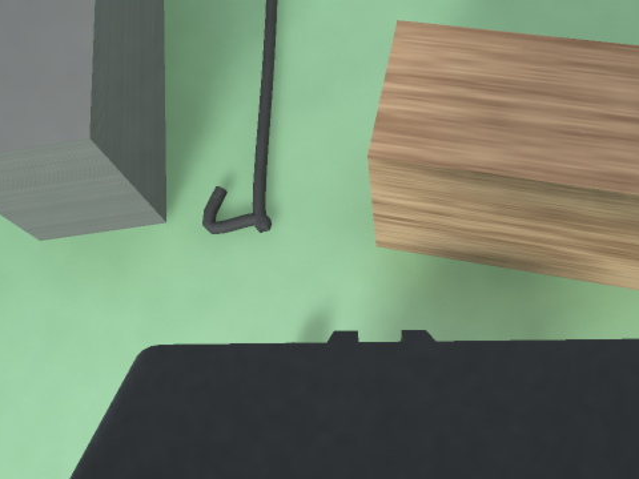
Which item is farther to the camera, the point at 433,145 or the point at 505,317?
the point at 505,317

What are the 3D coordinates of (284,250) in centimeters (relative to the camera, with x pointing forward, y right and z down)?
(25.1, -1.4, 0.5)

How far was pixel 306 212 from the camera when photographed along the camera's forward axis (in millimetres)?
256

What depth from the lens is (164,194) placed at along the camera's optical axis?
0.867 feet

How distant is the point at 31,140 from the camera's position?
0.200m

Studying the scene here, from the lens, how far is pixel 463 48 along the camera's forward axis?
187 millimetres

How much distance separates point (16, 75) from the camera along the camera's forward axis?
0.688 ft

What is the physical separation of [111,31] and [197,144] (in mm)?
61

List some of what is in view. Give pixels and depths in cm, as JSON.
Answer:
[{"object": "block", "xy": [571, 160], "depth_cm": 17.0}]

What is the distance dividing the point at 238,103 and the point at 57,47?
85mm

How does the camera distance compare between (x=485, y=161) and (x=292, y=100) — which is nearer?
(x=485, y=161)

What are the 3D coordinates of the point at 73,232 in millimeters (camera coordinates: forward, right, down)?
(261, -102, -3)

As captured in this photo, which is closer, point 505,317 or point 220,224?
point 505,317

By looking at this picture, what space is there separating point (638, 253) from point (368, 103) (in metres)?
0.127

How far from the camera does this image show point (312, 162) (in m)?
0.264

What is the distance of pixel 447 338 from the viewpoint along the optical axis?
0.758ft

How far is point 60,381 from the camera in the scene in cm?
24.3
